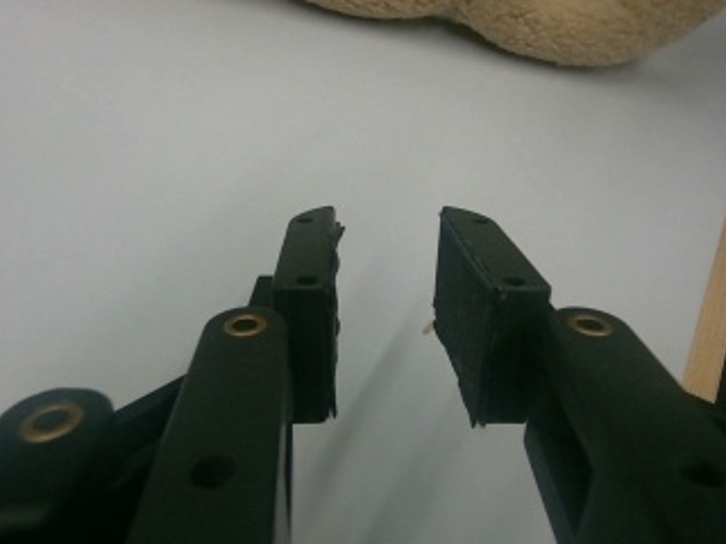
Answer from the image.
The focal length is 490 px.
Could you estimate how far the spot at (491, 198) is from the camera? -> Approx. 177 mm.
Along the viewing direction, how far away is the spot at (570, 141)? -> Approx. 197 mm.
Where along the depth axis is the spot at (207, 171), counting from the camera? -> Approx. 170 mm.
what's the real distance the spot at (359, 490) to the spot at (137, 157) -> Approx. 131 mm.
Who's closer to the camera, the spot at (359, 490) or the spot at (203, 429)? -> The spot at (203, 429).
